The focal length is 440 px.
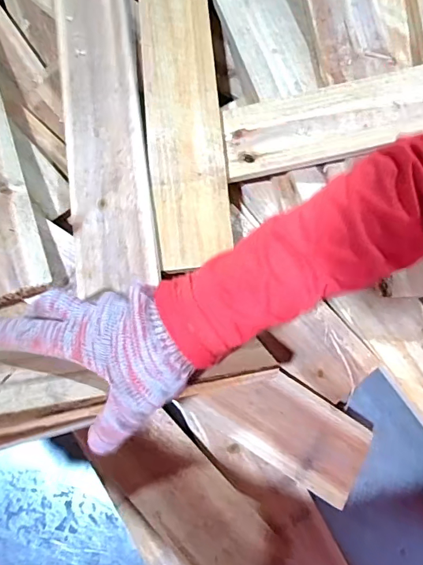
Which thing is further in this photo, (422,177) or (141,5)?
(141,5)

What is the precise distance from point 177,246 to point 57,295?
0.459 feet

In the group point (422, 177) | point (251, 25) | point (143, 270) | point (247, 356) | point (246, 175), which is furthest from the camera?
point (251, 25)

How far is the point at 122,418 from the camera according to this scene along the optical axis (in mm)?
300

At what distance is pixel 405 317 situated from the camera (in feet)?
1.57

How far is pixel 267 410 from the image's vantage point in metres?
0.44

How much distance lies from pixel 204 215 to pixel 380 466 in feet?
1.06

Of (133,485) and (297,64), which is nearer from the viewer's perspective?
(133,485)

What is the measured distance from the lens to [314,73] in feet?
1.59

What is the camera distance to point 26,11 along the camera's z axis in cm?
54.5

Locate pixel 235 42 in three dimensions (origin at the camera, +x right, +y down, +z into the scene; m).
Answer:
(0.027, -0.281, 0.503)

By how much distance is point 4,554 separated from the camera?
0.47m

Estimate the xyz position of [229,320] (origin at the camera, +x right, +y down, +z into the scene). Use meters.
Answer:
(0.012, 0.025, 0.302)

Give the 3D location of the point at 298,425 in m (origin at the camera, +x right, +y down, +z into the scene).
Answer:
(0.084, 0.137, 0.439)

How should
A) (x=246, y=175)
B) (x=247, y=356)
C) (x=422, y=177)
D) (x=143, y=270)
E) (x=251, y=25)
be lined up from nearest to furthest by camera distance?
(x=422, y=177) < (x=247, y=356) < (x=143, y=270) < (x=246, y=175) < (x=251, y=25)

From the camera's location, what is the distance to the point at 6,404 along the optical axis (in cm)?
28.1

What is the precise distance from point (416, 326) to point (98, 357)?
34.4 cm

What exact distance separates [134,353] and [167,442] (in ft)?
0.65

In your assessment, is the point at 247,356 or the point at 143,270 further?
the point at 143,270

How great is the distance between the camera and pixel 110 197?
0.43 metres

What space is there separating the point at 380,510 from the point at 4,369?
40.7cm

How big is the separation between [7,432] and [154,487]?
0.20 metres

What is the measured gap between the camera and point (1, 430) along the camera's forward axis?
277 millimetres
